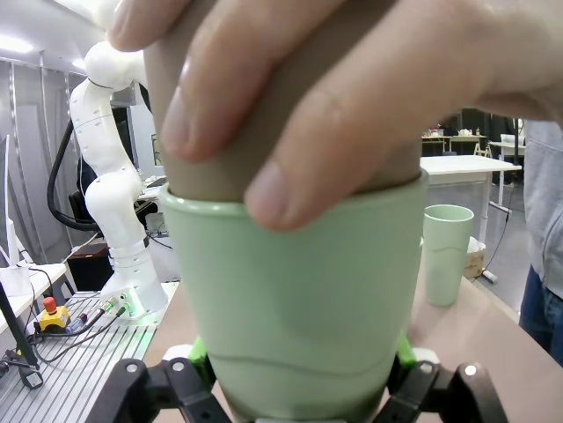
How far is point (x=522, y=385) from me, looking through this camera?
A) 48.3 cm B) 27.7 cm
B) 27.7 cm
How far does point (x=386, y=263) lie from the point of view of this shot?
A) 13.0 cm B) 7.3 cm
B) 7.3 cm
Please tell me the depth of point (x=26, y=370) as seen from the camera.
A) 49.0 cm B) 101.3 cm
A) 49.0 cm
